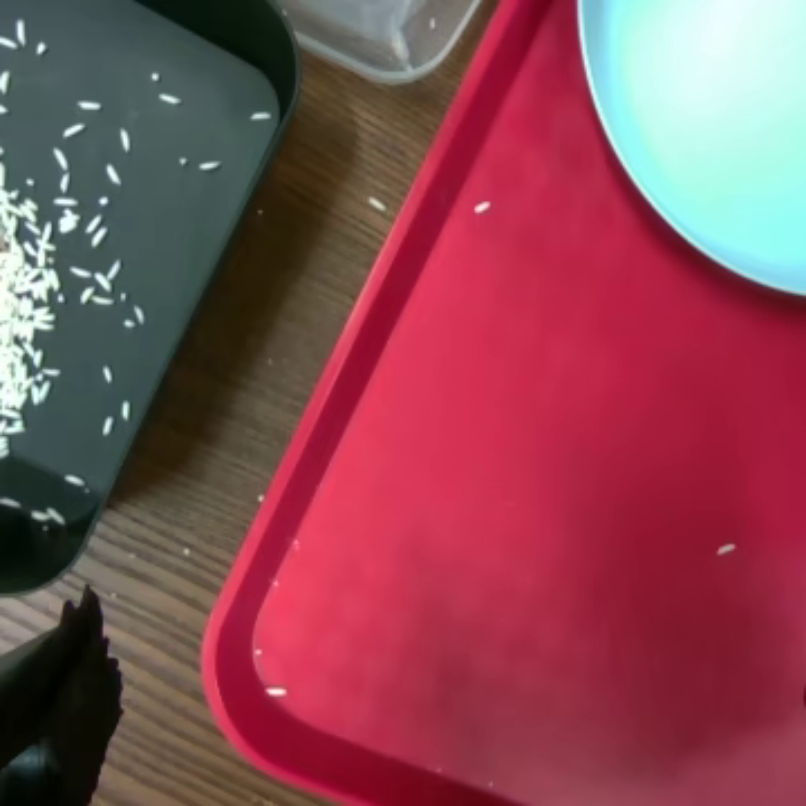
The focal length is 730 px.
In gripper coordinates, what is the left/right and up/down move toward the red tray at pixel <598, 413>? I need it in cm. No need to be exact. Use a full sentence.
The sideways and vertical offset from the gripper's axis to the red tray at pixel <598, 413> is 5 centimetres to the right and 5 centimetres down.

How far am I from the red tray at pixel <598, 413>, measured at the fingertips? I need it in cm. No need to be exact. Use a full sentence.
Measured from the fingertips, the red tray at pixel <598, 413> is 18 centimetres away.

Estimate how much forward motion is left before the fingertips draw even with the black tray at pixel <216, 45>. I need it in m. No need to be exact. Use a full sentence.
The axial distance from the jaws to the black tray at pixel <216, 45> is 0.19 metres.

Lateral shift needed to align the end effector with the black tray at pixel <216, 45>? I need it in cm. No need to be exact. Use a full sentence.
Lining my fingers up with the black tray at pixel <216, 45> takes a sideways move of 8 centimetres to the left.

